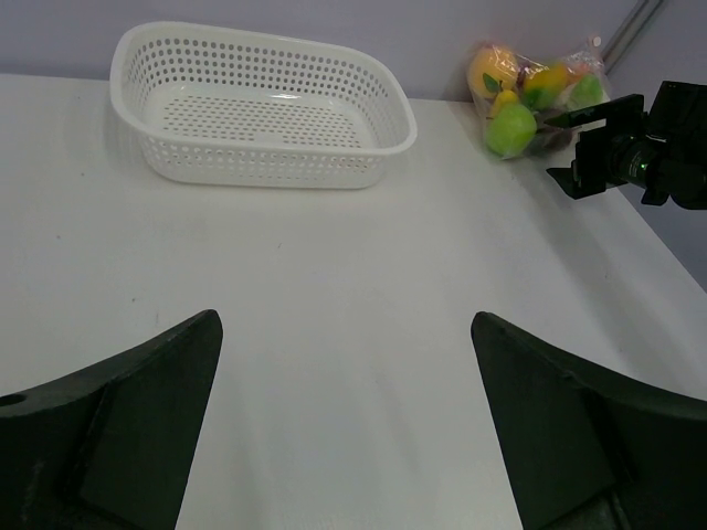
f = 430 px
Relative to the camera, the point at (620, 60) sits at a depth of 32.5 in.
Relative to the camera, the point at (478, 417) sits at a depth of 16.8 in.
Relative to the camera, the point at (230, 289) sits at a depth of 17.4 in.
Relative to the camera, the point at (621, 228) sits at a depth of 27.3 in.
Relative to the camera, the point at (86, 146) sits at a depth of 19.8 in.
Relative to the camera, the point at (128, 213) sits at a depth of 18.3 in.
